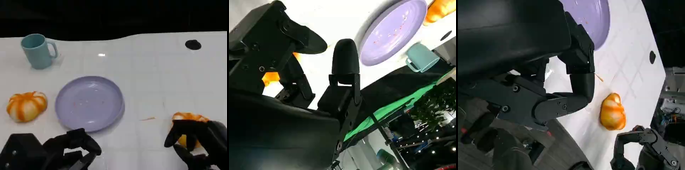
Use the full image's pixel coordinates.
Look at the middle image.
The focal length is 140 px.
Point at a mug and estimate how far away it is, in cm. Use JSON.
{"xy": [420, 58], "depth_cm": 50.4}
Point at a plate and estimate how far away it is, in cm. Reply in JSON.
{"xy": [392, 31], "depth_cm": 36.4}
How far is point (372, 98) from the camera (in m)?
0.907
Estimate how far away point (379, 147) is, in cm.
157.0
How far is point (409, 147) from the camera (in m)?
5.580
